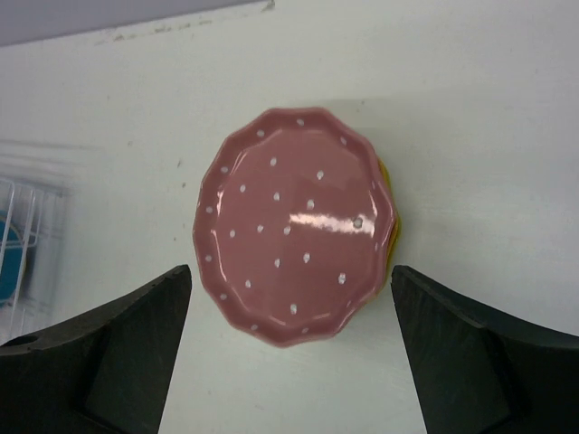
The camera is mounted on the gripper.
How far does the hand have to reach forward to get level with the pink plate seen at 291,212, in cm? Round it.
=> ~11cm
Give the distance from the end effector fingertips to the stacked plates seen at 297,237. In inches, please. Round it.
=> ~5in
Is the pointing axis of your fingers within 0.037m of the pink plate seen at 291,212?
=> No
